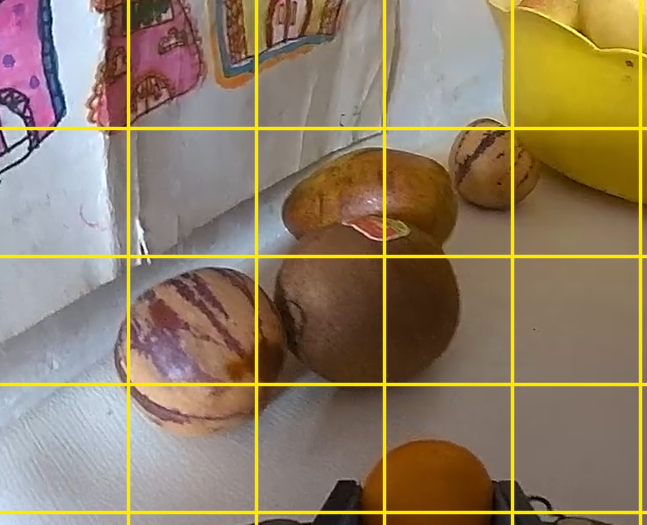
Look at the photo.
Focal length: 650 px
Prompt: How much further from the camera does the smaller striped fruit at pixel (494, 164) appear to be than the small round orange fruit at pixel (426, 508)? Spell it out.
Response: eighteen centimetres

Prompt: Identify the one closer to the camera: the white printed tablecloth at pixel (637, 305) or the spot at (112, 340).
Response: the spot at (112, 340)

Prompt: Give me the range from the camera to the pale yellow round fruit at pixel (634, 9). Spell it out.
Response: twenty-six centimetres

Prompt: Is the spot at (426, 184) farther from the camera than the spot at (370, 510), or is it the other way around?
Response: the spot at (426, 184)

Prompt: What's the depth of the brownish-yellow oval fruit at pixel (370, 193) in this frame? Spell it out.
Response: twenty-five centimetres

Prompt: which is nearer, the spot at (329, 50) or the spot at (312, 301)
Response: the spot at (312, 301)

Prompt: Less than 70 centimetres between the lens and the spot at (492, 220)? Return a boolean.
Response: true

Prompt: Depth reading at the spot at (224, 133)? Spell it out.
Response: twenty-three centimetres

